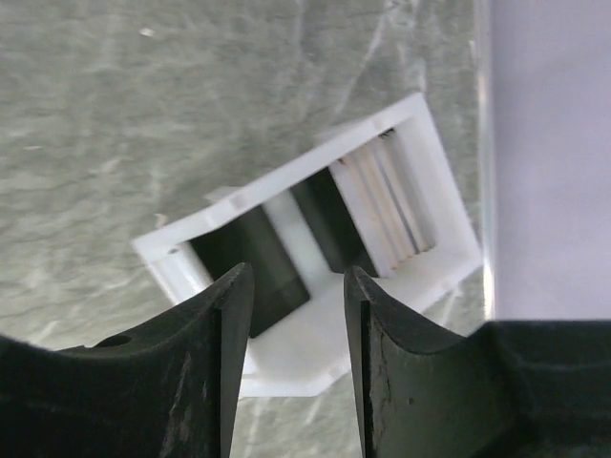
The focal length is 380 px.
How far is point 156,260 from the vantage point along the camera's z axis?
0.689ft

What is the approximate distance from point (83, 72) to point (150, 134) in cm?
4.9

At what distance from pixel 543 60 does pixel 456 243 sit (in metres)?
0.206

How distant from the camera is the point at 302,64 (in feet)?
0.876

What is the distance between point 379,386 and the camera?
0.292ft

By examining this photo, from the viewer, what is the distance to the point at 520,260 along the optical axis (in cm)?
38.3

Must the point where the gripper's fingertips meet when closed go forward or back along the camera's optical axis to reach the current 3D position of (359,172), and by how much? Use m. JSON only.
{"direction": "forward", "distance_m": 0.085}

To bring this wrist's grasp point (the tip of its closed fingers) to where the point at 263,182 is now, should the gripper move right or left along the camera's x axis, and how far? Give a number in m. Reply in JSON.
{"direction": "left", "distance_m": 0.021}

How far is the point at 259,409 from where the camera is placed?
0.283m

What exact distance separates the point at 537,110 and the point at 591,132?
5.2cm

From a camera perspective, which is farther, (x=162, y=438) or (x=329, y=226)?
(x=329, y=226)

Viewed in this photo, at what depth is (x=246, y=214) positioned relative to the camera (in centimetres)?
25.9

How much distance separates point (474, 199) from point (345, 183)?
17.2cm

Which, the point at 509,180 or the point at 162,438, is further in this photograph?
the point at 509,180

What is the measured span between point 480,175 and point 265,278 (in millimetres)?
219

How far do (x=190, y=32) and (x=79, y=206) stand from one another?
0.128 meters

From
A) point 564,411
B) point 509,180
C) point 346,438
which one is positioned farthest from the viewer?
point 509,180

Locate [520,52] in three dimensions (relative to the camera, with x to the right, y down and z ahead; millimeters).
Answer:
(194, -161, 346)

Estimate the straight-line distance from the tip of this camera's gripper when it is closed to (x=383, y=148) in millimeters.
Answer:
120

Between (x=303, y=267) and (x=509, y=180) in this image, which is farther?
(x=509, y=180)

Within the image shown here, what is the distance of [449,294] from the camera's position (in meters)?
0.345

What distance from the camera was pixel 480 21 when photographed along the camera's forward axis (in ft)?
1.068

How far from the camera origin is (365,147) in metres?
0.235

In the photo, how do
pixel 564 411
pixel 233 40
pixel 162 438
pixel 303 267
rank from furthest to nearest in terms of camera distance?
pixel 303 267
pixel 233 40
pixel 162 438
pixel 564 411

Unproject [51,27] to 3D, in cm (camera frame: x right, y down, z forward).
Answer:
(-14.7, -11.2, 20.9)

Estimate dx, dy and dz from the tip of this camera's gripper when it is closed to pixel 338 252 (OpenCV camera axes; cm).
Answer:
(2.2, 0.3, 13.1)

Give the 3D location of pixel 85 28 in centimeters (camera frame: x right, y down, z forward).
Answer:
(-13.2, -11.5, 21.5)
